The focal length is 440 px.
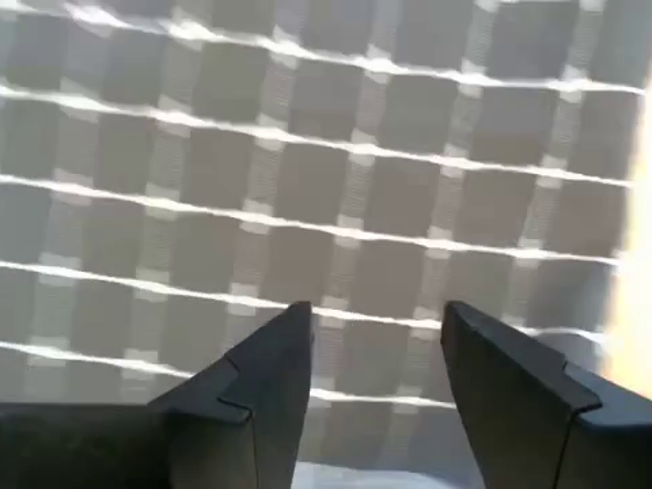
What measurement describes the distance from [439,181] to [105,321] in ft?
0.439

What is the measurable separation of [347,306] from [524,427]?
101 mm

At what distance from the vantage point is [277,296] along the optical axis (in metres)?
0.163

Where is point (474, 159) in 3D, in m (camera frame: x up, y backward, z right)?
(0.032, -0.164, 0.055)

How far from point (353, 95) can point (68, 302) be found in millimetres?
129

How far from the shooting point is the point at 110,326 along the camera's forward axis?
0.161 meters

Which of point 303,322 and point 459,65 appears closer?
point 303,322

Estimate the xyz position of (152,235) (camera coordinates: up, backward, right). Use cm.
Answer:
(0.3, -15.9, -6.3)

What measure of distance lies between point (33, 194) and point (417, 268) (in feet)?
0.467

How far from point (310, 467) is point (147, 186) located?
123 mm

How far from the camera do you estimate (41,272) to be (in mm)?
158

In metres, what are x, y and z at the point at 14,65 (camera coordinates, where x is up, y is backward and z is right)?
(0.063, -0.153, -0.110)

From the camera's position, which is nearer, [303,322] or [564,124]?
[303,322]

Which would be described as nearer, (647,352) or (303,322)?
(303,322)

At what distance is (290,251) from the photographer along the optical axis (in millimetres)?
163

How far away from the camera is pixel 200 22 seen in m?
0.155

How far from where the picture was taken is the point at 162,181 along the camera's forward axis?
0.158 metres

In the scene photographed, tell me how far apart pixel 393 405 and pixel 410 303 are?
40 mm

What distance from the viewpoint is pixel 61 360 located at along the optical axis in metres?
0.161

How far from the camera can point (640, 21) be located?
163 millimetres

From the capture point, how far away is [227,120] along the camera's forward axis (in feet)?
0.519
